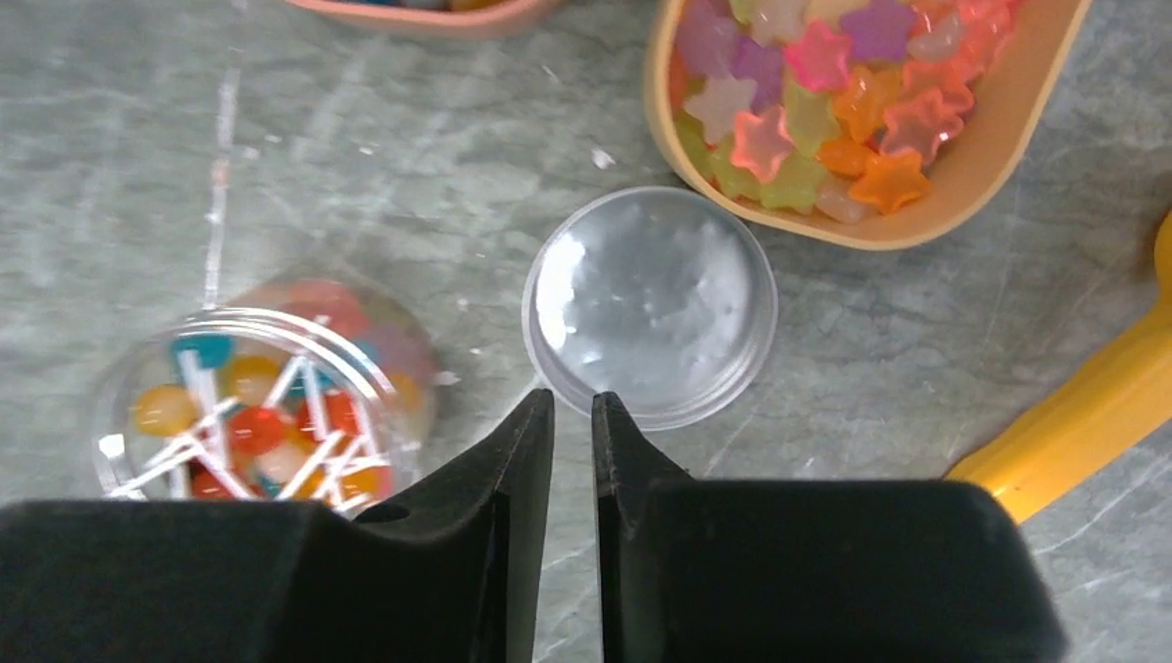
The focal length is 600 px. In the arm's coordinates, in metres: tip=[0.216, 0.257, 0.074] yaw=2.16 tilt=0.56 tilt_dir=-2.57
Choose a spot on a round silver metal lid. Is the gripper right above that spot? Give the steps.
Round silver metal lid: pixel (648, 314)
Spot straight below the gripper: (579, 324)
Gap right in the picture ≈ 0.024 m
Gap up in the picture ≈ 0.003 m
Picture right, in the arm's axes = (cos(yaw), sin(yaw)) = (cos(2.16), sin(2.16)) = (-0.556, 0.831)
Picture up, in the arm's axes = (-sin(yaw), cos(yaw)) = (-0.831, -0.556)
Move = gap right × picture right + gap up × picture up = 0.024 × (-0.556, 0.831) + 0.003 × (-0.831, -0.556) = (-0.016, 0.018) m
Goal = tip + move = (0.216, 0.257) + (-0.016, 0.018) = (0.200, 0.275) m
Distance to move = √((-0.016)² + 0.018²) = 0.024 m
Lined up (within 0.02 m)? 0.024 ≥ 0.02, so no
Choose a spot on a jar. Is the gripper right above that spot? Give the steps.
Jar: pixel (266, 404)
Spot straight below the gripper: (579, 324)
Gap right in the picture ≈ -0.086 m
Gap up in the picture ≈ -0.006 m
Picture right, in the arm's axes = (cos(yaw), sin(yaw)) = (cos(2.16), sin(2.16)) = (-0.556, 0.831)
Picture up, in the arm's axes = (-sin(yaw), cos(yaw)) = (-0.831, -0.556)
Move = gap right × picture right + gap up × picture up = -0.086 × (-0.556, 0.831) + (-0.006) × (-0.831, -0.556) = (0.053, -0.068) m
Goal = tip + move = (0.216, 0.257) + (0.053, -0.068) = (0.269, 0.189) m
Distance to move = √(0.053² + (-0.068)²) = 0.086 m
Lined up (within 0.02 m)? 0.086 ≥ 0.02, so no
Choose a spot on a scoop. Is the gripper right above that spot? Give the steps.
Scoop: pixel (1109, 406)
Spot straight below the gripper: (579, 324)
Gap right in the picture ≈ 0.175 m
Gap up in the picture ≈ -0.022 m
Picture right, in the arm's axes = (cos(yaw), sin(yaw)) = (cos(2.16), sin(2.16)) = (-0.556, 0.831)
Picture up, in the arm's axes = (-sin(yaw), cos(yaw)) = (-0.831, -0.556)
Move = gap right × picture right + gap up × picture up = 0.175 × (-0.556, 0.831) + (-0.022) × (-0.831, -0.556) = (-0.079, 0.158) m
Goal = tip + move = (0.216, 0.257) + (-0.079, 0.158) = (0.137, 0.415) m
Distance to move = √((-0.079)² + 0.158²) = 0.177 m
Lined up (within 0.02 m)? 0.177 ≥ 0.02, so no
